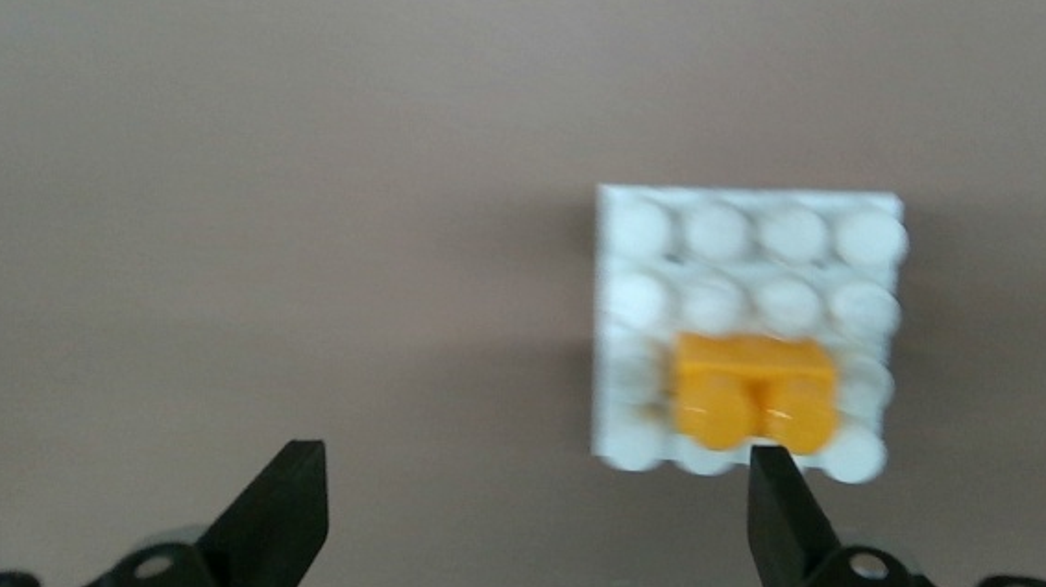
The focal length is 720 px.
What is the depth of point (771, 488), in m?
0.13
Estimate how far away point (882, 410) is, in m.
0.33
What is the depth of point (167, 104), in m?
0.33
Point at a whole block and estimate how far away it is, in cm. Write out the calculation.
Location: (751, 388)
Edges: (669, 388), (835, 398)
Apparent size = sqrt((835 - 669)^2 + (398 - 388)^2) = 166 px
Real size ≈ 6.3 cm
Depth = focal length * real size / apparent size = 720 * 6.3 / 166 = 27.3 cm
